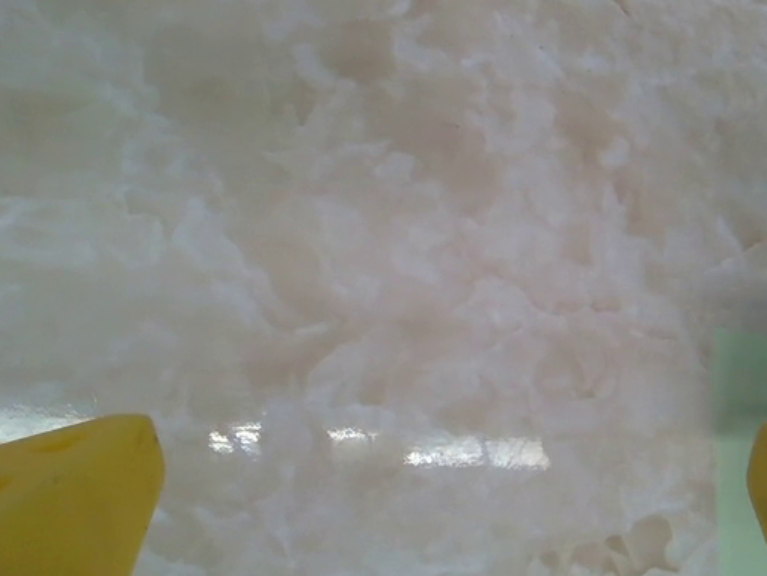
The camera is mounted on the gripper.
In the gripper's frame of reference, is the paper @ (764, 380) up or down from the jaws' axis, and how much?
157 millimeters down
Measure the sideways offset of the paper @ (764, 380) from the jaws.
181 millimeters right
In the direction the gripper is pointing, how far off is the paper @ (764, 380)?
203 millimeters
